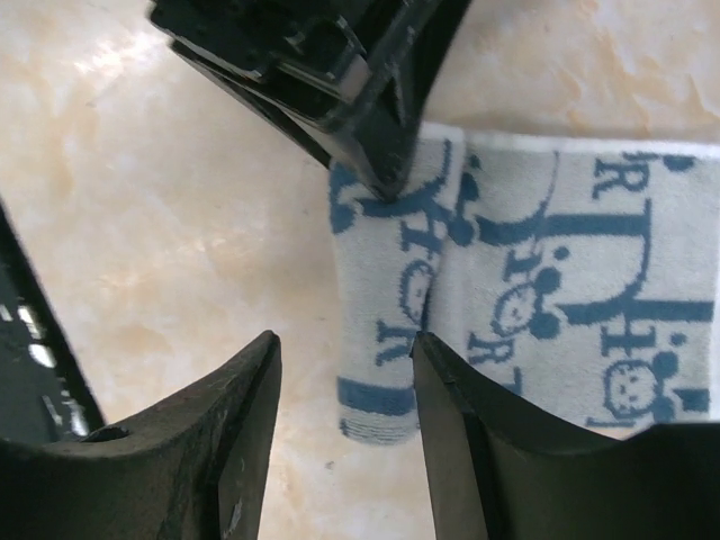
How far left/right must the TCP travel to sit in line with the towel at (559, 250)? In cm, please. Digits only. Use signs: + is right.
8.8
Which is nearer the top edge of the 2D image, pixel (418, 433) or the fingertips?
the fingertips
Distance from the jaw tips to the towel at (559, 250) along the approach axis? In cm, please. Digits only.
6.0
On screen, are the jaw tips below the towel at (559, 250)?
yes
